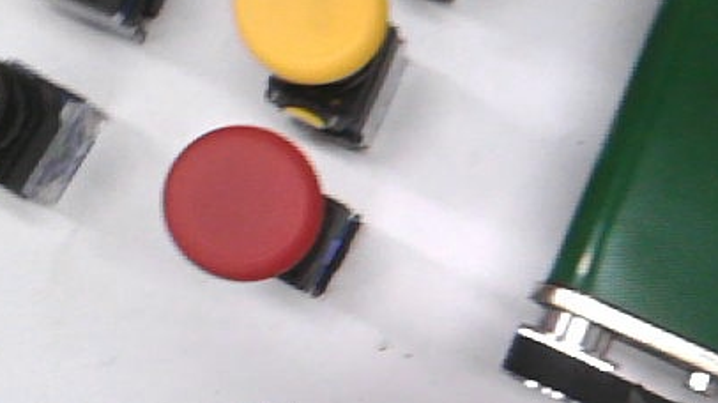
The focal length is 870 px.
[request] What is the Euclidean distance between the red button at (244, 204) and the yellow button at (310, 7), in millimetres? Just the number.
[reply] 51
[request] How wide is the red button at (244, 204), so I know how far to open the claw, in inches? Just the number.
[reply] 1.5
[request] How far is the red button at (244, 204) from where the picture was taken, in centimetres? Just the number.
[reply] 20.8
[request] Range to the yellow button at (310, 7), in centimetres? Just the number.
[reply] 21.3
